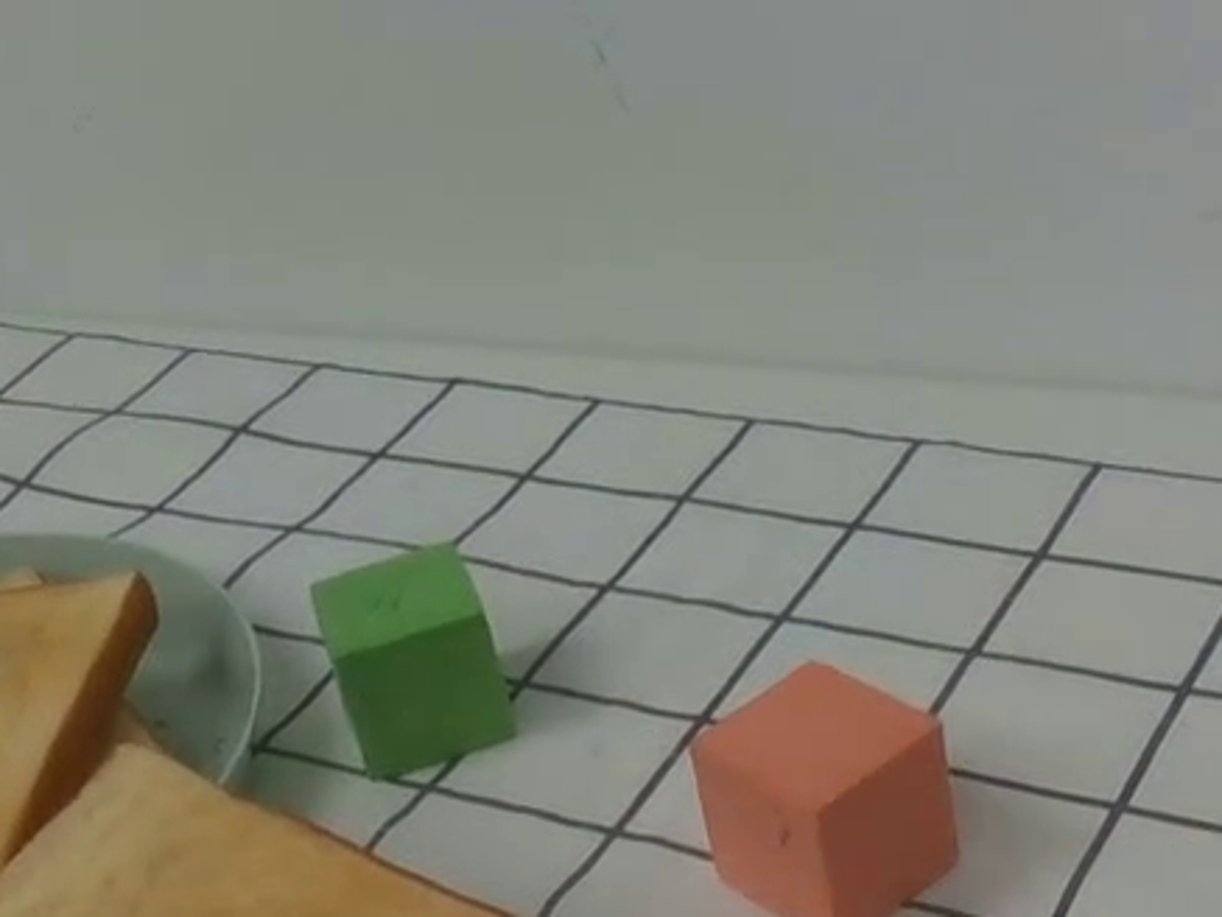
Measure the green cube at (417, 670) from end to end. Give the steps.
True size: about 4.6 cm
Endpoints: (381, 563), (447, 759)
Apparent size = sqrt((447 - 381)^2 + (759 - 563)^2) = 207 px
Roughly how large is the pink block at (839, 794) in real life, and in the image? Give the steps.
True size: about 5.4 cm
Endpoints: (723, 875), (937, 727)
Apparent size = sqrt((937 - 723)^2 + (875 - 727)^2) = 260 px
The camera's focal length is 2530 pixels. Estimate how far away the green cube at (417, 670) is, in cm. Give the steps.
Distance = focal length * true size / apparent size = 2530 * 4.6 / 207 = 56.2 cm
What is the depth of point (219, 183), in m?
0.748
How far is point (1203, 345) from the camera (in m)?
0.629
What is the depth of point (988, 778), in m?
0.522
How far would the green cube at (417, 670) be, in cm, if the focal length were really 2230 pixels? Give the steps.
Distance = focal length * true size / apparent size = 2230 * 4.6 / 207 = 49.6 cm
